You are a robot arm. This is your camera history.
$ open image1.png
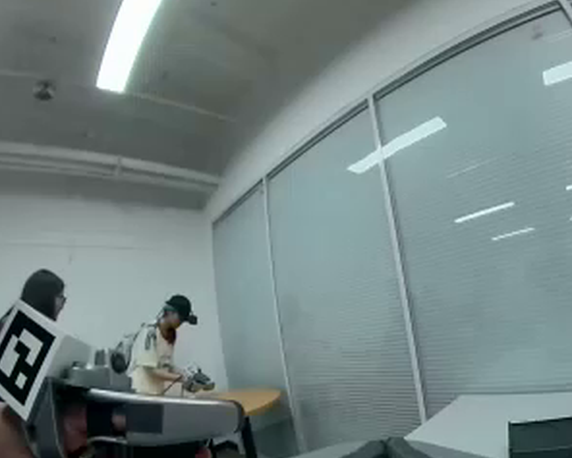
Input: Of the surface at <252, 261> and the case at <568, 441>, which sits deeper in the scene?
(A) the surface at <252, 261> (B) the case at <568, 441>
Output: (A) the surface at <252, 261>
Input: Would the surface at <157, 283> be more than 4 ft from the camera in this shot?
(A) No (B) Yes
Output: (B) Yes
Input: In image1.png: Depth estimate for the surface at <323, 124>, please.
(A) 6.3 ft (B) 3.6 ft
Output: (A) 6.3 ft
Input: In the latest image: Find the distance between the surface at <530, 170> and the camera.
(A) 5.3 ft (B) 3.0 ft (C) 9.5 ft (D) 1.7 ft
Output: (B) 3.0 ft
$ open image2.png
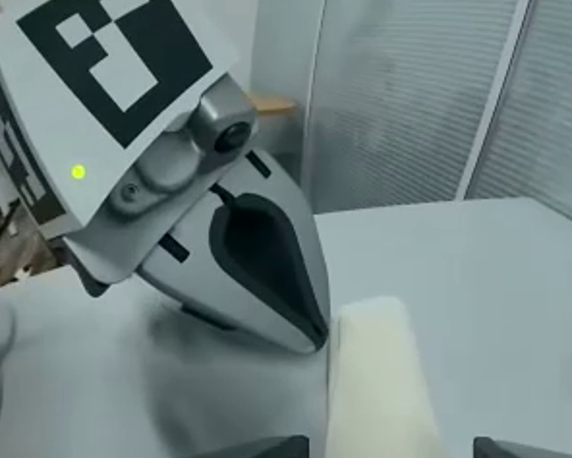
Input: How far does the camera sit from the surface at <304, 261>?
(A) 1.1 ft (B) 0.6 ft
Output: (B) 0.6 ft
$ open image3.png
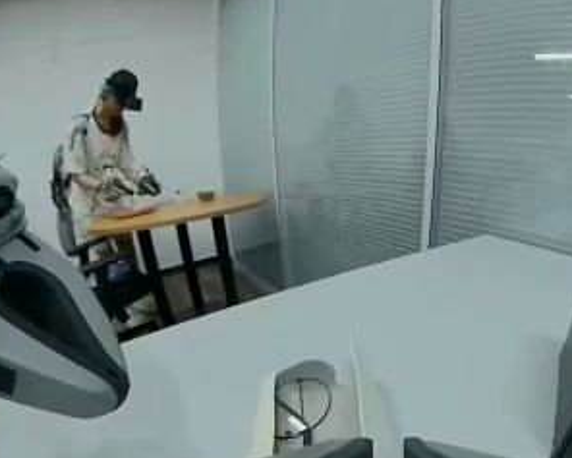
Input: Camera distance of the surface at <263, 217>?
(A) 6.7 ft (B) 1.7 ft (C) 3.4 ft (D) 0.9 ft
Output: (A) 6.7 ft
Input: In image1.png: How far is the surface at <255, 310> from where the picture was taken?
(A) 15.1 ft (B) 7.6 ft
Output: (B) 7.6 ft
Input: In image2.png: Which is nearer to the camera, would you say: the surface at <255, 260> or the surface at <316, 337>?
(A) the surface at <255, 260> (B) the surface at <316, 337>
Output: (B) the surface at <316, 337>
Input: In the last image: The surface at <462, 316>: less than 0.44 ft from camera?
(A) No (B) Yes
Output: (A) No
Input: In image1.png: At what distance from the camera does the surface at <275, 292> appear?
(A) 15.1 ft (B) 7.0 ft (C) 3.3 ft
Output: (B) 7.0 ft
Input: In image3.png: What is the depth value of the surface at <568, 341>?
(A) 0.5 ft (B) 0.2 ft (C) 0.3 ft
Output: (A) 0.5 ft
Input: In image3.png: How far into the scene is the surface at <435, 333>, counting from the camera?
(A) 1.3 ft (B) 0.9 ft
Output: (B) 0.9 ft
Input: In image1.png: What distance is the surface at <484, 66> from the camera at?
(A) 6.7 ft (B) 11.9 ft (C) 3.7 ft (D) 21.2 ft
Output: (C) 3.7 ft
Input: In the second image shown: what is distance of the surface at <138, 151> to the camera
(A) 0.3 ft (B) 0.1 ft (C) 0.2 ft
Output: (A) 0.3 ft
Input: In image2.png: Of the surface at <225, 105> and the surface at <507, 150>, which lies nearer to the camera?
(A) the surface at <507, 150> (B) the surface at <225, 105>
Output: (B) the surface at <225, 105>
